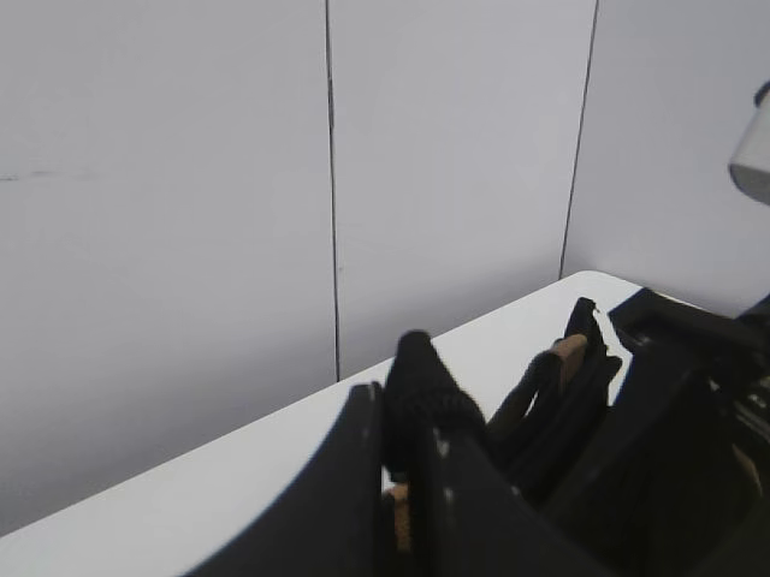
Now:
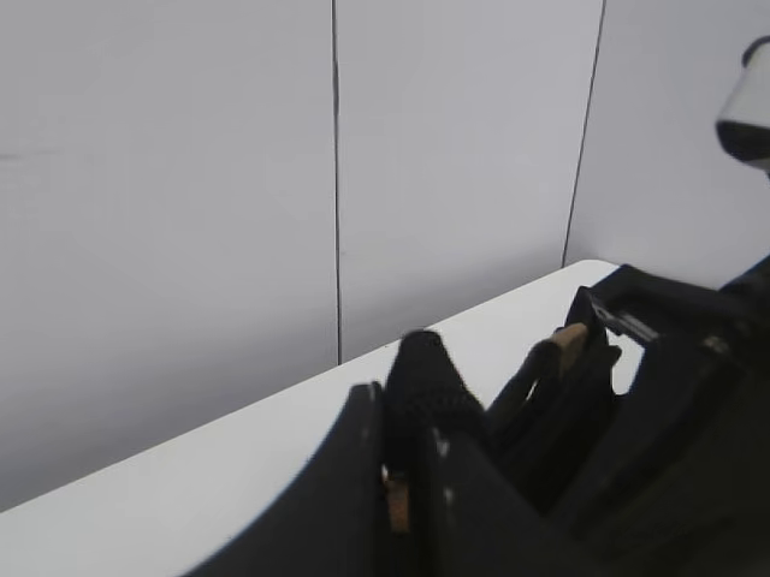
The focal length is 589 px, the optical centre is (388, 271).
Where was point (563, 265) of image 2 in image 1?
[561, 275]
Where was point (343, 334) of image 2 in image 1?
[341, 353]
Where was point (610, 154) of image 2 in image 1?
[605, 165]
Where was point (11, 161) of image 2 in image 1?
[6, 181]
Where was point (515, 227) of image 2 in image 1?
[512, 239]
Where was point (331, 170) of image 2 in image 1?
[327, 185]
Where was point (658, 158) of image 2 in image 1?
[653, 168]
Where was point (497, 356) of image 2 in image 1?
[497, 369]
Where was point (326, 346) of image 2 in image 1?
[324, 365]
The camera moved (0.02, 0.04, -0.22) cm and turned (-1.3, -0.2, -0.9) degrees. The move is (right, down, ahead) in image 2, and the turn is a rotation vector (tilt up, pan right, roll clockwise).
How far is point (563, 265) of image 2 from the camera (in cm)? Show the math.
Match in image 1: (561, 275)
Lens distortion: small
With the camera's turn undone = (561, 275) rotated by (1.3, 0.2, 0.9) degrees = (563, 264)
Shift in y = 264 - 265 = -1 px, too small to triangulate
Depth by eye ≈ 99.5 cm
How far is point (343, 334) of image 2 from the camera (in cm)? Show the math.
Match in image 1: (341, 353)
Lens distortion: small
With the camera's turn undone = (341, 353) rotated by (1.3, 0.2, 0.9) degrees = (342, 339)
Shift in y = 339 - 334 = 5 px, too small to triangulate
Depth by eye ≈ 71.9 cm
